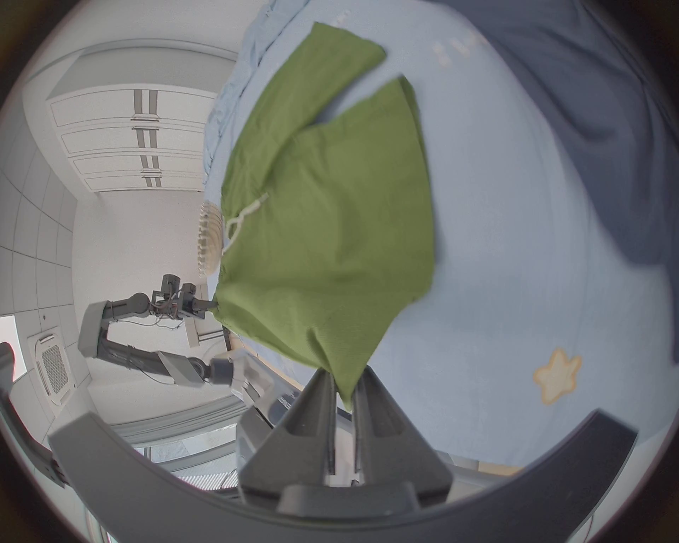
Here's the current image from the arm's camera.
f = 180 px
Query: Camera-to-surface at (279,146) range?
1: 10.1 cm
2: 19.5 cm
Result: 2
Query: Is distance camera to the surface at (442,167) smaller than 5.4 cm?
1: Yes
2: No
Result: 2
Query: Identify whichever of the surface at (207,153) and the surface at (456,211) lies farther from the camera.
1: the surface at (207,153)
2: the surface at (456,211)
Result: 1
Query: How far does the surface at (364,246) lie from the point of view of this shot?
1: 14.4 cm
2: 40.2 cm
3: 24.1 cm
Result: 1
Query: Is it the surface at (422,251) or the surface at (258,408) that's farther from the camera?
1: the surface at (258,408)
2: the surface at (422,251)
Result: 1
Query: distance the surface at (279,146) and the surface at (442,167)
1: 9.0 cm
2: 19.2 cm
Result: 2
